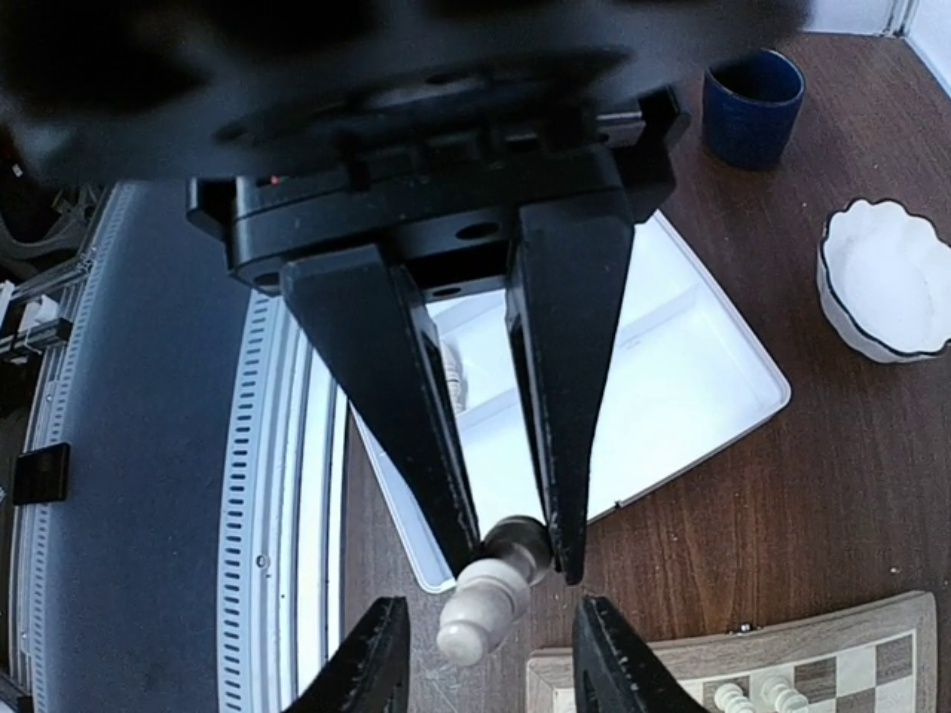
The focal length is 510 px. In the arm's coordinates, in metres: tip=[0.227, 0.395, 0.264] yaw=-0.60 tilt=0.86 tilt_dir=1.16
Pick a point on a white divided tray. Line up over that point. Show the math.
White divided tray: pixel (694, 382)
Where the gripper would land: (491, 622)
Gap right in the picture ≈ 0.098 m
Gap up in the picture ≈ 0.131 m
Picture right, in the arm's axes = (cos(yaw), sin(yaw)) = (cos(-0.60), sin(-0.60)) = (0.825, -0.565)
Picture up, in the arm's axes = (-sin(yaw), cos(yaw)) = (0.565, 0.825)
Move = gap right × picture right + gap up × picture up = 0.098 × (0.825, -0.565) + 0.131 × (0.565, 0.825) = (0.155, 0.053) m
Target = tip + move = (0.227, 0.395) + (0.155, 0.053) = (0.382, 0.448) m
Distance to move = √(0.155² + 0.053²) = 0.164 m
Lined up before the move (within 0.02 m)? 0.164 ≥ 0.02, so no
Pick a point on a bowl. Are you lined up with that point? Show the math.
Bowl: pixel (883, 256)
Where the gripper would land: (491, 622)
Gap right in the picture ≈ 0.291 m
Gap up in the picture ≈ 0.215 m
Picture right, in the arm's axes = (cos(yaw), sin(yaw)) = (cos(-0.60), sin(-0.60)) = (0.825, -0.565)
Picture up, in the arm's axes = (-sin(yaw), cos(yaw)) = (0.565, 0.825)
Move = gap right × picture right + gap up × picture up = 0.291 × (0.825, -0.565) + 0.215 × (0.565, 0.825) = (0.362, 0.013) m
Target = tip + move = (0.227, 0.395) + (0.362, 0.013) = (0.589, 0.408) m
Distance to move = √(0.362² + 0.013²) = 0.362 m
Lined up (within 0.02 m)? 0.362 ≥ 0.02, so no
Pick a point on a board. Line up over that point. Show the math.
Board: pixel (867, 660)
Where the gripper would land: (491, 622)
Gap right in the picture ≈ 0.198 m
Gap up in the picture ≈ -0.082 m
Picture right, in the arm's axes = (cos(yaw), sin(yaw)) = (cos(-0.60), sin(-0.60)) = (0.825, -0.565)
Picture up, in the arm's axes = (-sin(yaw), cos(yaw)) = (0.565, 0.825)
Move = gap right × picture right + gap up × picture up = 0.198 × (0.825, -0.565) + (-0.082) × (0.565, 0.825) = (0.117, -0.180) m
Target = tip + move = (0.227, 0.395) + (0.117, -0.180) = (0.344, 0.215) m
Distance to move = √(0.117² + (-0.180)²) = 0.215 m
Lined up before the move (within 0.02 m)? 0.215 ≥ 0.02, so no
